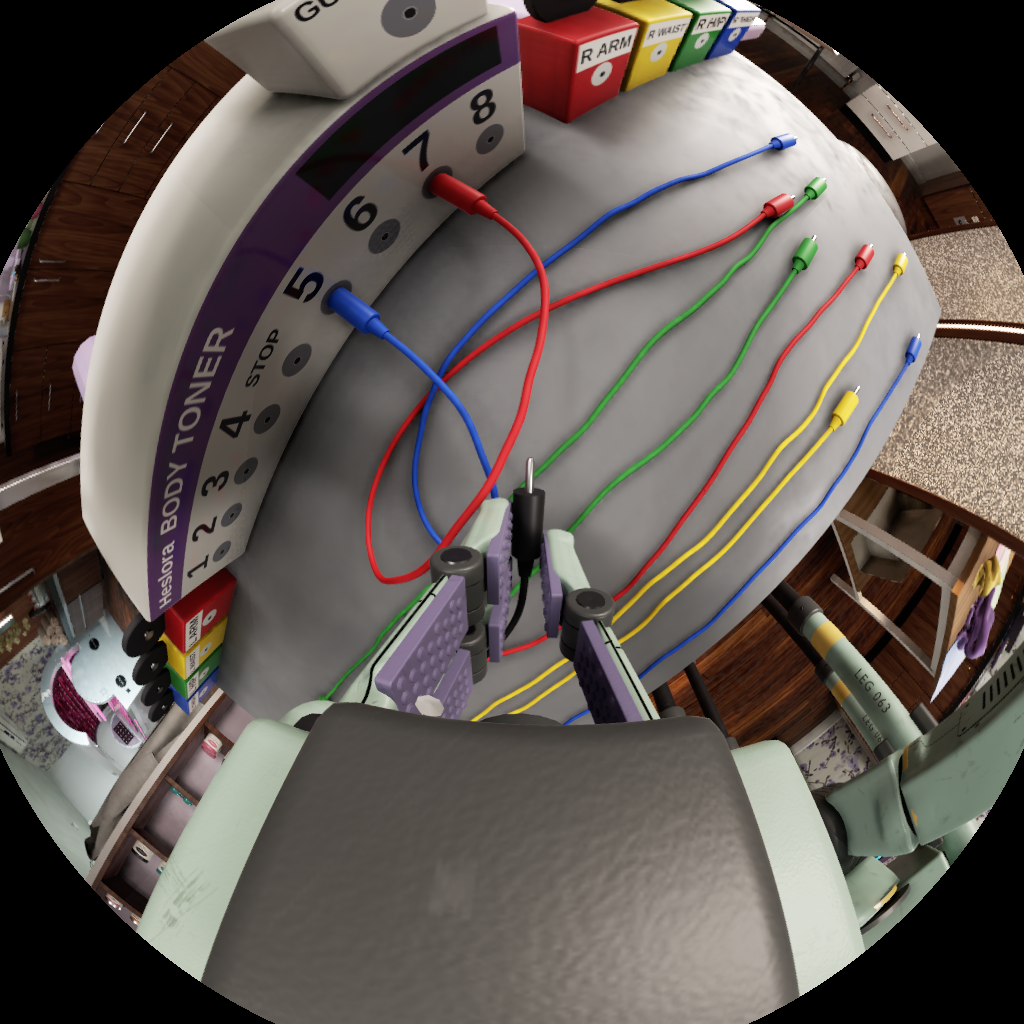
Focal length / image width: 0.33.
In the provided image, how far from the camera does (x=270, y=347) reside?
0.118 metres

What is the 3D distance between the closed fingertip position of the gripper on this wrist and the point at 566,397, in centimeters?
10.6

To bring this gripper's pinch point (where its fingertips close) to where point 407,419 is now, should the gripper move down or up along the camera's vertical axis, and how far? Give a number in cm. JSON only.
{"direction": "up", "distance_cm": 7.7}

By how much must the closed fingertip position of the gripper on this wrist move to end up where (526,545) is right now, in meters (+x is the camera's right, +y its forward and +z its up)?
(0.000, 0.005, 0.008)

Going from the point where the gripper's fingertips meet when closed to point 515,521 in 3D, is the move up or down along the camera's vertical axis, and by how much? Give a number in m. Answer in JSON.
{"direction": "up", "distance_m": 0.018}

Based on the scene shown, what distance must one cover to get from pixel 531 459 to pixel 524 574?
0.049 metres

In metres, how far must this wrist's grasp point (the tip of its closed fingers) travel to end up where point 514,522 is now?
0.019

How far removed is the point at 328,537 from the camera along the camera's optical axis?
225 mm

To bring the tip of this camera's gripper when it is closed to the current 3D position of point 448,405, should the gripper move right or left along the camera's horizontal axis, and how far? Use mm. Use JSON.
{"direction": "left", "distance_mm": 43}

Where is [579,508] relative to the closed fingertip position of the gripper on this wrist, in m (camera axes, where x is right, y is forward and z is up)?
(0.036, 0.076, 0.024)

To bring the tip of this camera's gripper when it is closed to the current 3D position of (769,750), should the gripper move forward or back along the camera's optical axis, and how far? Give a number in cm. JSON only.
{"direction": "back", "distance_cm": 10.1}

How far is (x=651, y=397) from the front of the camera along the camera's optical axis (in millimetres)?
181

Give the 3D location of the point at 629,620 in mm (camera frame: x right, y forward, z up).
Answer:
(87, 233, -80)

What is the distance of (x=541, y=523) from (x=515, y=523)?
0.010m

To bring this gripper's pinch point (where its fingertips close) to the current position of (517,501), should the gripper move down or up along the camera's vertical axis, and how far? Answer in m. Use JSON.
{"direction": "up", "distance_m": 0.026}

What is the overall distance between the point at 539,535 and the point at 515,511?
0.014 meters

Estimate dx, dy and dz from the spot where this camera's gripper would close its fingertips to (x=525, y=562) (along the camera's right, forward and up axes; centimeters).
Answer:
(0.0, 1.1, 0.1)

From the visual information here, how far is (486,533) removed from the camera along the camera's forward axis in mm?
106

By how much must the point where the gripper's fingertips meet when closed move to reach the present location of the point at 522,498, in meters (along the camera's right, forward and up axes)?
(-0.001, -0.001, 0.027)

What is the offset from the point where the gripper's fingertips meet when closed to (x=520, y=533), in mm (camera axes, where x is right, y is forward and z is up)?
(-2, 4, 13)
